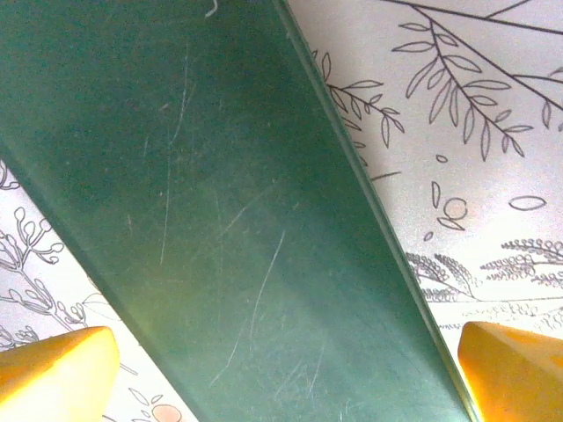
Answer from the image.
Q1. What's the spacing between the jaw tips and the dark green case near (237, 220)?
A1. 3.6 centimetres

